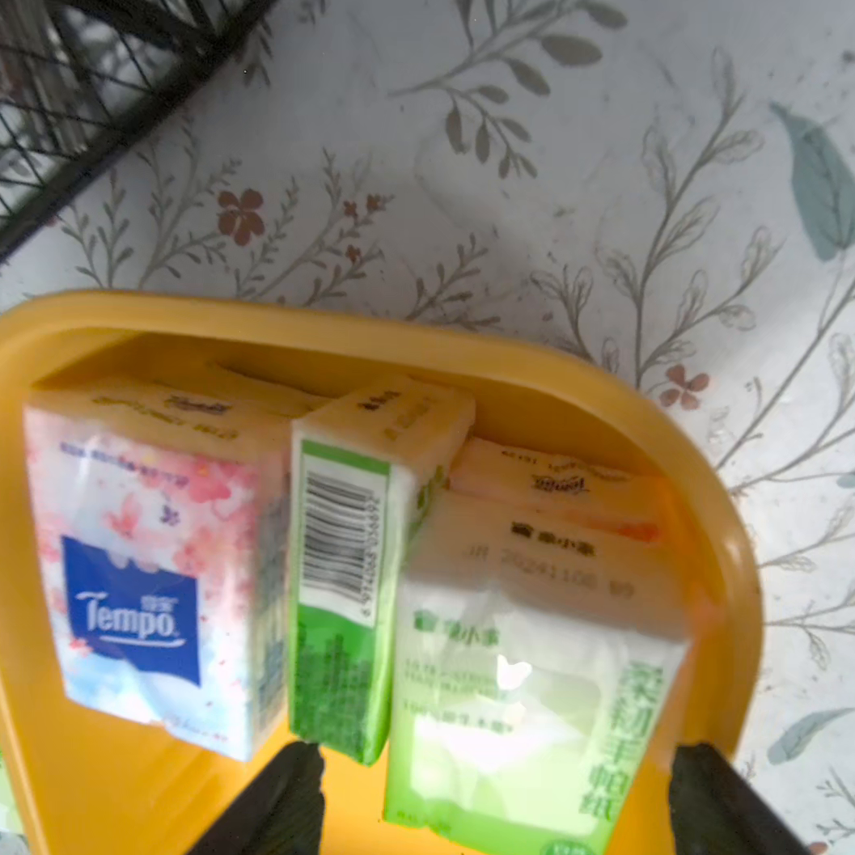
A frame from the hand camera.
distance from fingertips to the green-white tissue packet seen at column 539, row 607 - 2.7 cm
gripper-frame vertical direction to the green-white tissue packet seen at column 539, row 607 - up
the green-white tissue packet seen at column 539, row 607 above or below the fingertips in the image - above
